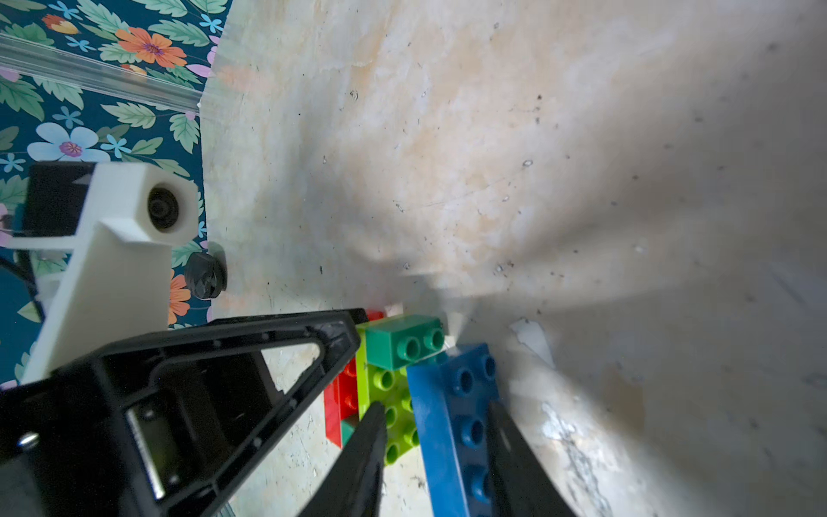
Input: What's the sideways correction so the jaws line up with the dark-green brick at (402, 342)?
Output: 11 millimeters left
Input: In a straight line, how far is the long blue brick at (452, 415) from the fingertips?
Output: 9 millimeters
Input: What's the remaining forward stroke to the dark-green brick at (402, 342)?
(1) 30 millimeters
(2) 59 millimeters
(3) 115 millimeters
Output: 1
Input: Based on the wrist camera, what up or down move of the end effector aligns it with the dark-green brick at (402, 342)?
Output: 2 millimeters up
